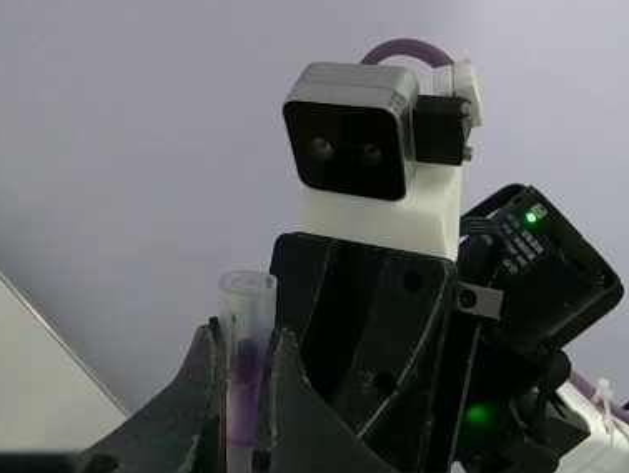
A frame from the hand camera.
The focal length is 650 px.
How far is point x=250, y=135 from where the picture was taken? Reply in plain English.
Somewhere near 717mm.
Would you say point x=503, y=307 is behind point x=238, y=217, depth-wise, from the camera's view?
No.
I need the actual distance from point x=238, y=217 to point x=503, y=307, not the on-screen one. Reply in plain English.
About 494mm apart.
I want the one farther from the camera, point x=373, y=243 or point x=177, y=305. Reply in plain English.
Farther: point x=177, y=305
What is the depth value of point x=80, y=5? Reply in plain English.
Estimated at 698mm.
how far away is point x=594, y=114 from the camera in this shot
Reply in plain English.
700mm.
